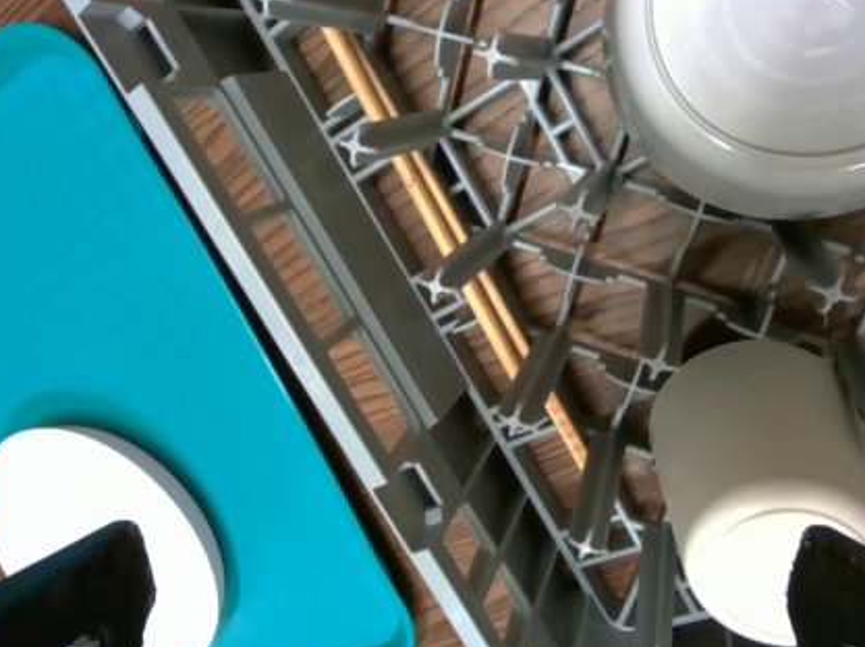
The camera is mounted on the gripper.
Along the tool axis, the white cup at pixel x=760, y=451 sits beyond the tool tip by 3.4 inches.
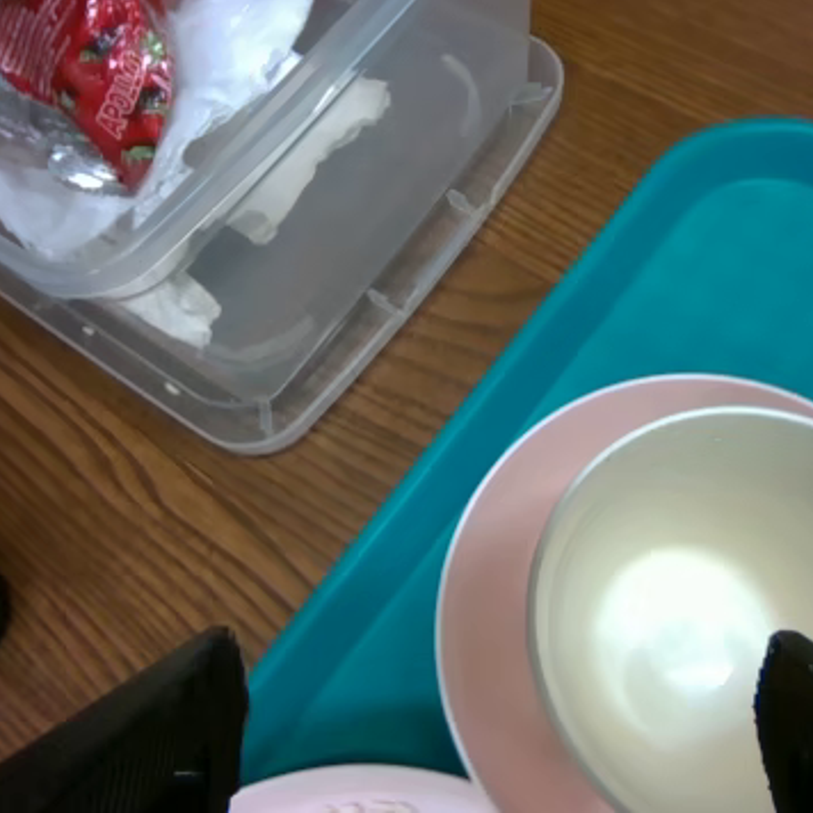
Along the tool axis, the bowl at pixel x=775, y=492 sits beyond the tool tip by 2.5 inches.
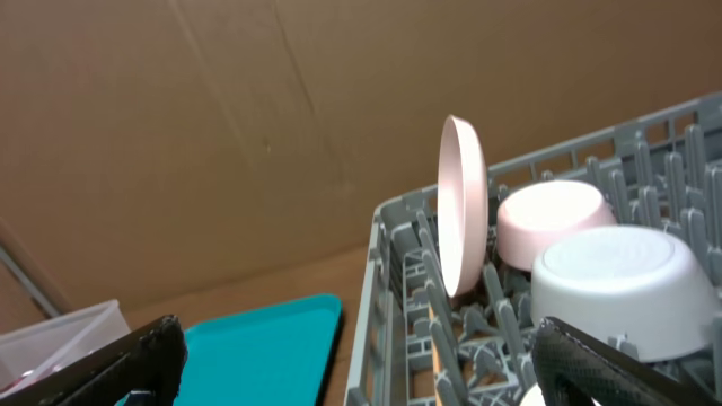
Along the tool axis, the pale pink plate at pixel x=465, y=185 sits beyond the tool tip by 8.0 inches.
